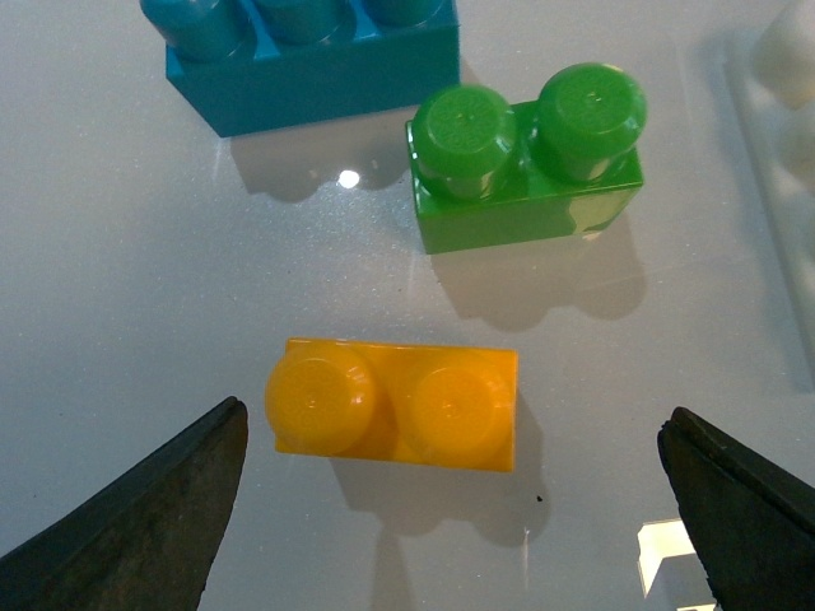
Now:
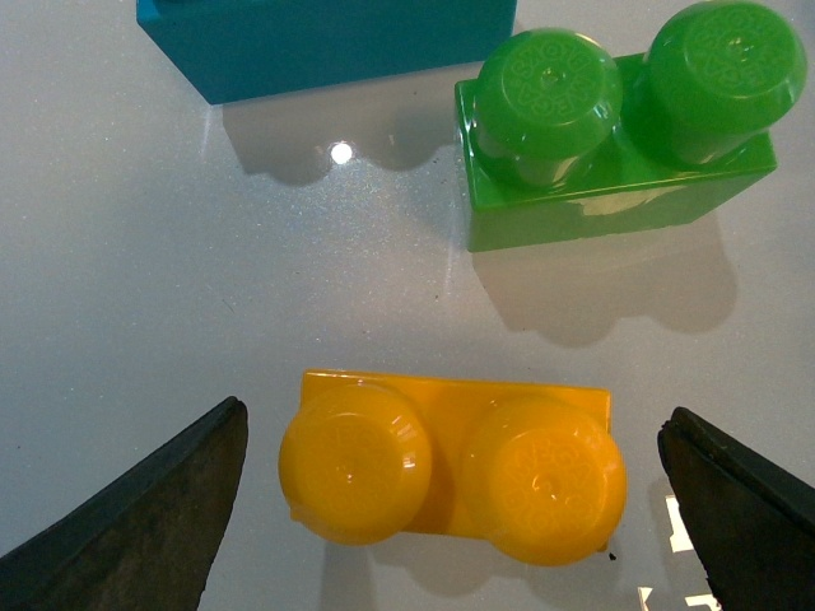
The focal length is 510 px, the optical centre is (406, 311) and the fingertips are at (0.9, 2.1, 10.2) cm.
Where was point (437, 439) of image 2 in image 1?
[386, 388]
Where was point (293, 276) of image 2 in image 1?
[286, 275]
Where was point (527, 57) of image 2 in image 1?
[446, 105]
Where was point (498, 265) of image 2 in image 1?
[452, 266]
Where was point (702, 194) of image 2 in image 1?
[595, 204]
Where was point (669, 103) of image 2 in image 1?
[550, 137]
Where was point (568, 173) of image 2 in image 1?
[487, 189]
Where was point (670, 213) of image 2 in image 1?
[574, 220]
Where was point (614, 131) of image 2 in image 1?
[522, 157]
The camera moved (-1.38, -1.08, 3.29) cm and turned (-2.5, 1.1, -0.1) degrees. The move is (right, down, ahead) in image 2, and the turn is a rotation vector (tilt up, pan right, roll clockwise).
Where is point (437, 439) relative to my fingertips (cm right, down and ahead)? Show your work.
Same point in image 1: (386, 388)
Lens distortion: small
Corrected for the turn = (386, 388) rotated by (2.5, -1.1, 0.1) degrees = (376, 365)
Disparity in y = 365 - 439 = -74 px
Pixels from centre = 365 - 311 = 54 px
Depth = (focal length * move down - pixels from centre * move ahead) / disparity = (510 * (-1.08) - 54 * 3.29) / (-74) = (-550.8 - 177.66) / (-74) = -728.46 / (-74) = 9.8 cm
Right of the camera = (x - centre x) * depth / focal length = (437 - 406) * 9.8 / 510 = 0.6 cm
Down from the camera = (y - centre y) * depth / focal length = (439 - 311) * 9.8 / 510 = 2.5 cm
From the fingertips = (right, down, depth) - fingertips = (0.6, 2.5, 9.8) - (0.9, 2.1, 10.2) = (-0.3, 0.4, -0.4) cm
Between the fingers? yes
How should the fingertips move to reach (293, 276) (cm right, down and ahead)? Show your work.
Same point in image 1: (286, 275)
Lens distortion: small
Corrected for the turn = (286, 275) rotated by (2.5, -1.1, 0.1) degrees = (275, 252)
Disparity in y = 252 - 276 = -24 px
Pixels from centre = 252 - 311 = -59 px
Depth = (focal length * move down - pixels from centre * move ahead) / disparity = (510 * (-1.08) - (-59) * 3.29) / (-24) = (-550.8 - (-194.11)) / (-24) = -356.69 / (-24) = 14.9 cm
Right of the camera = (x - centre x) * depth / focal length = (293 - 406) * 14.9 / 510 = -3.3 cm
Down from the camera = (y - centre y) * depth / focal length = (276 - 311) * 14.9 / 510 = -1.0 cm
From the fingertips = (right, down, depth) - fingertips = (-3.3, -1.0, 14.9) - (0.9, 2.1, 10.2) = (-4.2, -3.1, 4.7) cm
Between the fingers? no
